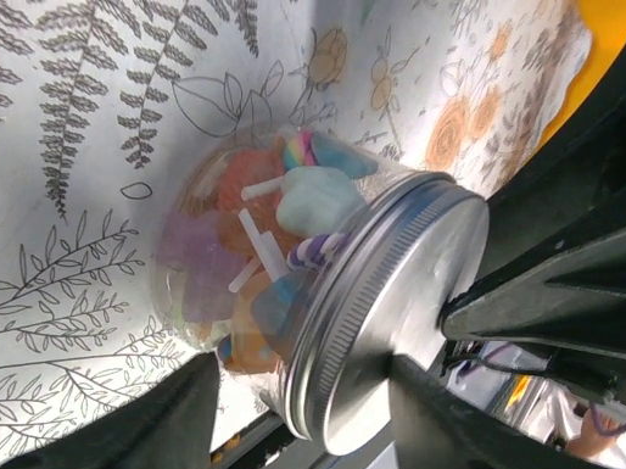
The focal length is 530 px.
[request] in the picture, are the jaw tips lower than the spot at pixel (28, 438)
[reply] No.
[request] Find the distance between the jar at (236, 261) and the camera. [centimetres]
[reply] 13.0 centimeters.
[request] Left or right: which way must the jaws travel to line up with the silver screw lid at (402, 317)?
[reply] Right.
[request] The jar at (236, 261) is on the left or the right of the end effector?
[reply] Left.
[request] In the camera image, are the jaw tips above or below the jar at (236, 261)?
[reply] Below.
